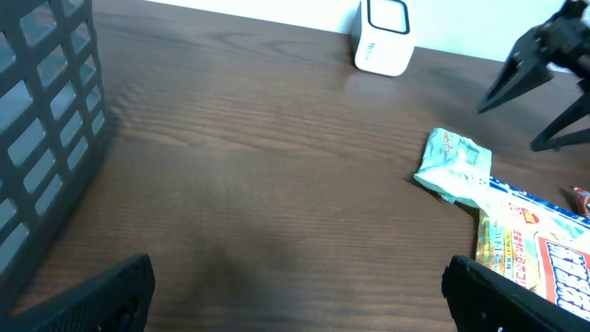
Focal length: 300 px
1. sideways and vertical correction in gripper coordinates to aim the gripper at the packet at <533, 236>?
right by 22.0cm; down by 10.6cm
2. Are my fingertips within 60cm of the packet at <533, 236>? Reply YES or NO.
YES
